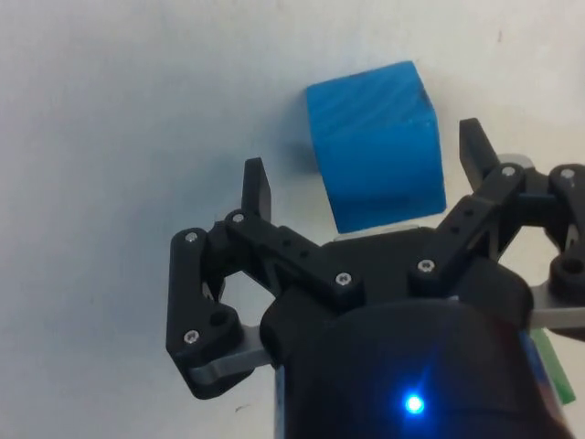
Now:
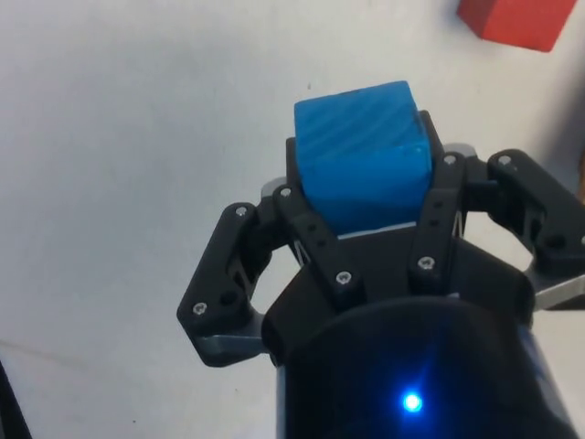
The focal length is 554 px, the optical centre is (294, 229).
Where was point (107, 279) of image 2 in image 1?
[86, 365]
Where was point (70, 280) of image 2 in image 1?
[38, 364]
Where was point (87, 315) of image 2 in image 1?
[59, 403]
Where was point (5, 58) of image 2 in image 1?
out of view
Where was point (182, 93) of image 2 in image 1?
[202, 148]
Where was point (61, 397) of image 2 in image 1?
out of view
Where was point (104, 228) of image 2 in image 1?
[84, 308]
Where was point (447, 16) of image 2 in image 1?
out of view
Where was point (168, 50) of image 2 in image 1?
[186, 88]
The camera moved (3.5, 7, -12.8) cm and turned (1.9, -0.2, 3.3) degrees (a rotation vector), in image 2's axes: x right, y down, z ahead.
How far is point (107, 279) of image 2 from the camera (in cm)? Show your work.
Match in image 1: (86, 365)
Lens distortion: small
With the camera's turn undone = (86, 365) rotated by (-1.9, 0.2, -3.3) degrees = (95, 396)
Disparity in y = 396 - 279 = 117 px
Pixels from centre = 396 - 229 = 167 px
Depth = (focal length * move down - pixels from centre * move ahead) / disparity = (554 * 7 - 167 * (-12.8)) / 117 = (3878 - (-2137.6)) / 117 = 6015.6 / 117 = 51.4 cm
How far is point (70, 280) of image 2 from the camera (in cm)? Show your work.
Match in image 1: (38, 364)
Lens distortion: small
With the camera's turn undone = (38, 364) rotated by (-1.9, 0.2, -3.3) degrees = (47, 398)
Disparity in y = 398 - 280 = 118 px
Pixels from centre = 398 - 229 = 169 px
Depth = (focal length * move down - pixels from centre * move ahead) / disparity = (554 * 7 - 169 * (-12.8)) / 118 = (3878 - (-2163.2)) / 118 = 6041.2 / 118 = 51.2 cm
